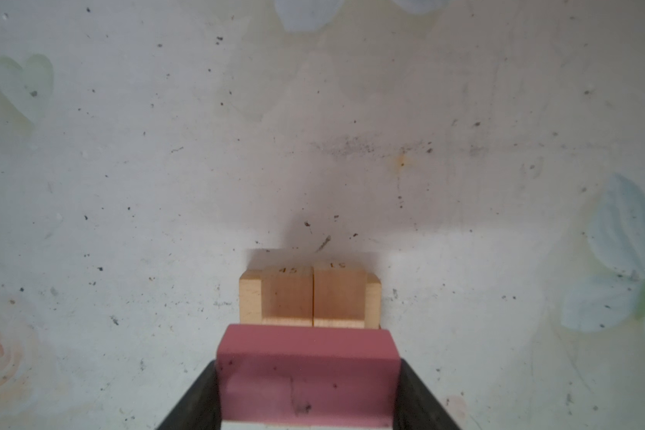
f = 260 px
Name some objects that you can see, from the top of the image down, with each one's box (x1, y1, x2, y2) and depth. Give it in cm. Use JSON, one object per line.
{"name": "wooden block", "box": [313, 262, 367, 328], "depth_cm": 12.1}
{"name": "wooden block", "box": [261, 266, 313, 326], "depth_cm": 12.2}
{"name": "wooden block", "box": [239, 270, 262, 324], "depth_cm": 13.6}
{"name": "wooden block", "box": [365, 273, 382, 329], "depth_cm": 13.5}

